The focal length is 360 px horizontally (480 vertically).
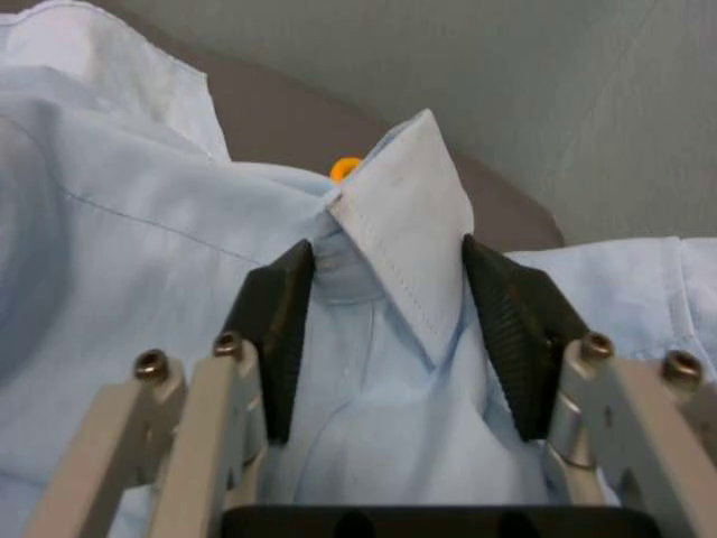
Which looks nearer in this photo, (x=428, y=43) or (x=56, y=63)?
(x=56, y=63)

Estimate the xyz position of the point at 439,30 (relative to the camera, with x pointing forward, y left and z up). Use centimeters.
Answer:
(39.2, -9.2, 19.6)

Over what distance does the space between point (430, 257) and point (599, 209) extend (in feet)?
1.17

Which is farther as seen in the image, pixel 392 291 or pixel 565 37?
pixel 565 37

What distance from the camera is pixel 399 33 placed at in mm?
393

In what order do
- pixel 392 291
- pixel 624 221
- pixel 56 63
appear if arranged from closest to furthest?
pixel 392 291
pixel 56 63
pixel 624 221

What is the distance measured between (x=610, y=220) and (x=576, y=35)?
156 millimetres

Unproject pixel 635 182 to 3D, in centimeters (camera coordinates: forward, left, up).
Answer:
(37.5, -29.3, 7.0)

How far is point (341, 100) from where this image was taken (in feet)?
1.38

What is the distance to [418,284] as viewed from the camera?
0.475ft

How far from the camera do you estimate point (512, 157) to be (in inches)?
18.44

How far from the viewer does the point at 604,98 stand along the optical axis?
0.41m

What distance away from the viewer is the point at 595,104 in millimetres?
415

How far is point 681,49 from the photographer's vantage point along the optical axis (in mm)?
350

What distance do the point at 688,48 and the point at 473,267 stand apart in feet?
1.23

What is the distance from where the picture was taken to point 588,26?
38.7 cm

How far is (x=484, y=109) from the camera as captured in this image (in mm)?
439

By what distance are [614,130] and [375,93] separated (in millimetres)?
268

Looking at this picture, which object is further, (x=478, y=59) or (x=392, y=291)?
(x=478, y=59)

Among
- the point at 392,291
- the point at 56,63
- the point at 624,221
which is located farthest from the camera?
the point at 624,221

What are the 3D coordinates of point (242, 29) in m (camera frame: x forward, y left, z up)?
(0.383, 0.119, 0.192)

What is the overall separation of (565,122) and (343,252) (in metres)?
0.41

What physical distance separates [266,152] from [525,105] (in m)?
0.32
